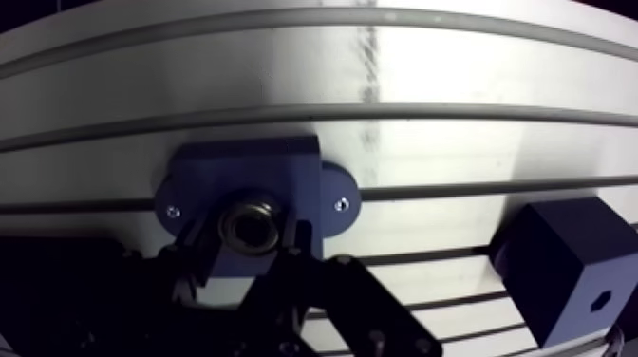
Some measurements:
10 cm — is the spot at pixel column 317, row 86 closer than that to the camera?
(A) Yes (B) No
(B)
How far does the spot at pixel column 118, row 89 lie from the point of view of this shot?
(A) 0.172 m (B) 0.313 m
(A)
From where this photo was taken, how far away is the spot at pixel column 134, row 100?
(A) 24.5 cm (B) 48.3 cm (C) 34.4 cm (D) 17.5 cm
(D)
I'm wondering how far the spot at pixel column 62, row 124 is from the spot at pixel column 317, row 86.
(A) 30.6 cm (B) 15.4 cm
(B)
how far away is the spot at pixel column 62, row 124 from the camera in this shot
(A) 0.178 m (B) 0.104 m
(A)
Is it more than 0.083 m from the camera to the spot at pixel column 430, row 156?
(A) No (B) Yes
(B)
